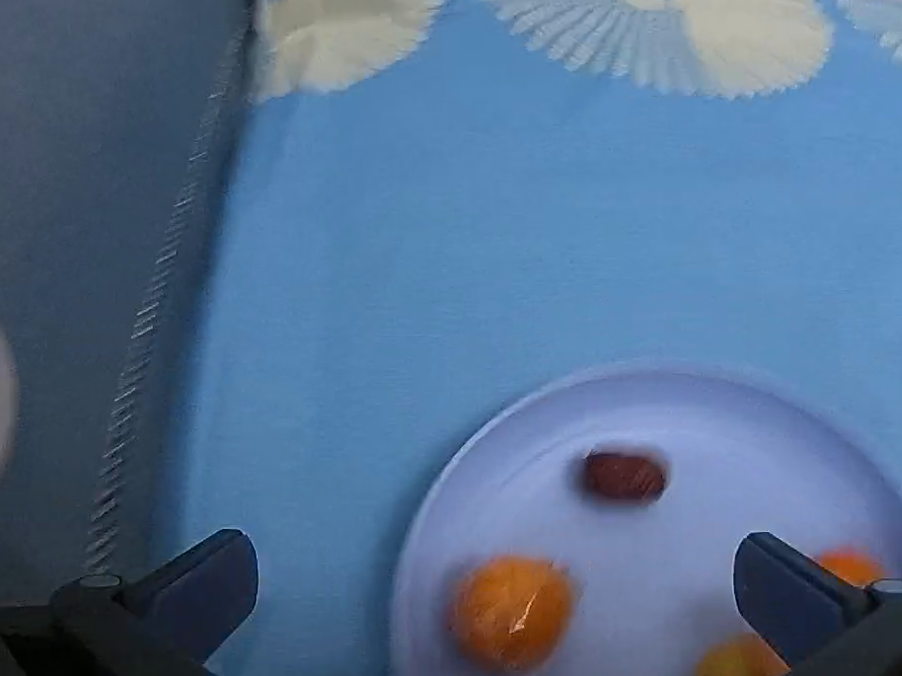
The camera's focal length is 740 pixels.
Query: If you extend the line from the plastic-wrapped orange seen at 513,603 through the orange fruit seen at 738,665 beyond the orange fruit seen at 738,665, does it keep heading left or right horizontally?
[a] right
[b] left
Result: a
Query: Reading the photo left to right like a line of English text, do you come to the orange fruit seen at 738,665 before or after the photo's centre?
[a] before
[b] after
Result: b
